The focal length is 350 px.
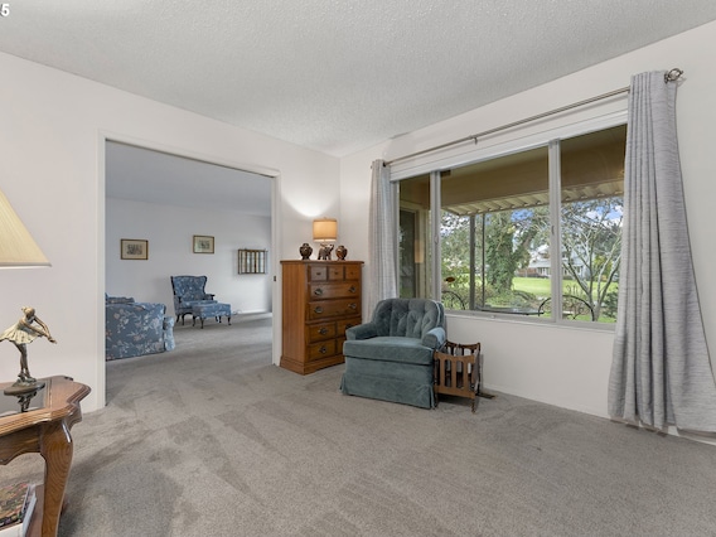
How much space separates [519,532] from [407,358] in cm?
138

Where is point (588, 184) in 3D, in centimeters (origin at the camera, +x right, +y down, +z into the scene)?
(180, -66, 275)

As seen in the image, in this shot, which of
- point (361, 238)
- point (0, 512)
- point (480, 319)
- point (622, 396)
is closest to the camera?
point (0, 512)

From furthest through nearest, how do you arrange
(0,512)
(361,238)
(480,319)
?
(361,238), (480,319), (0,512)

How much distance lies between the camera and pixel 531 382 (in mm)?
2894

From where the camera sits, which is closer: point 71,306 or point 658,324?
point 658,324

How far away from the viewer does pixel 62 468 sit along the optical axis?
1.25 metres

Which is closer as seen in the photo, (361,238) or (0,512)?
(0,512)

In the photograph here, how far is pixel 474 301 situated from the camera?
11.2ft

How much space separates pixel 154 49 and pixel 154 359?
3.32 meters

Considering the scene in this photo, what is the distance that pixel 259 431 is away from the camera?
2275mm

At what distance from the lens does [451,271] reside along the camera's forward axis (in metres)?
3.59

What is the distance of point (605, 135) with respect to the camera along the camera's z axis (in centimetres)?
266

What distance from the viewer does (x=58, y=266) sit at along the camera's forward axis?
255 cm

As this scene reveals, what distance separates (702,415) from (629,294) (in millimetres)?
776

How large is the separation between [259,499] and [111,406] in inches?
72.3

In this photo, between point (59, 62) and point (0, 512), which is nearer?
point (0, 512)

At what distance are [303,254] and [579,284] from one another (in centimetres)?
263

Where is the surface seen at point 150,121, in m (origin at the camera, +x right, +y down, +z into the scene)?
(-1.79, -1.27, 3.02)

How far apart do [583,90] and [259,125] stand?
286cm

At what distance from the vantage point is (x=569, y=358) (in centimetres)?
270

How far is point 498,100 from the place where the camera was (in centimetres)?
309

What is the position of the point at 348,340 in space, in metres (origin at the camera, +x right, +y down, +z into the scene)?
(-0.08, 0.63, 3.03)
